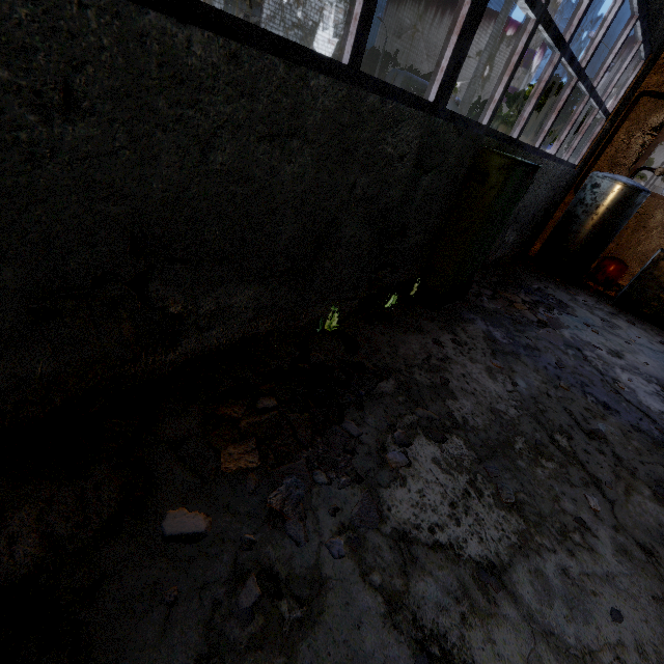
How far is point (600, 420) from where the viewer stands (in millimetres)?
4582

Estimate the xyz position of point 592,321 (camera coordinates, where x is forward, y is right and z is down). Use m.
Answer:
(7.69, 6.04, -0.25)

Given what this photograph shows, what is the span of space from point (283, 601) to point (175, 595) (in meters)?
0.64

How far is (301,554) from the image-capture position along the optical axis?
2293mm

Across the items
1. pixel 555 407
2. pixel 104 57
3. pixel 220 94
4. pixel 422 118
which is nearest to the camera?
pixel 104 57

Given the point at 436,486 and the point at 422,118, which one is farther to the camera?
the point at 422,118

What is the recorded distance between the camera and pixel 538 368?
17.2 ft

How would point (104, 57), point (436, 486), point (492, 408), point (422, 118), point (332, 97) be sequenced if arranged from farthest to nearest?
1. point (492, 408)
2. point (422, 118)
3. point (436, 486)
4. point (332, 97)
5. point (104, 57)

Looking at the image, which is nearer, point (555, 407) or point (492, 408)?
point (492, 408)

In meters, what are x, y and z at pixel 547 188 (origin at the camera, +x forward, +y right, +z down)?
(8.03, 5.21, -3.48)

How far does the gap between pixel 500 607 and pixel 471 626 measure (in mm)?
302

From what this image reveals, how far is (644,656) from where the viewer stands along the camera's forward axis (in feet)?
7.84

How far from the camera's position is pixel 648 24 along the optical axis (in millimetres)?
6301

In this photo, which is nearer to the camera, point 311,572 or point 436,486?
point 311,572

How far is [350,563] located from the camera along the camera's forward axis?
233cm

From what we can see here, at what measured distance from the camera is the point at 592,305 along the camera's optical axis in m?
8.63

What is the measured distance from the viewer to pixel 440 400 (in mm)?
3973

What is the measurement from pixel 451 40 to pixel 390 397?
11.7 feet

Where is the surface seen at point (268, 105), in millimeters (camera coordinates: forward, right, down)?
(2191, -421, -1496)

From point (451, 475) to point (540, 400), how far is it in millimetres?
2241

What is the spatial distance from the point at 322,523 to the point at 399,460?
96 centimetres

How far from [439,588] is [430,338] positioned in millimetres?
3265

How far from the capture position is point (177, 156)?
2.00m
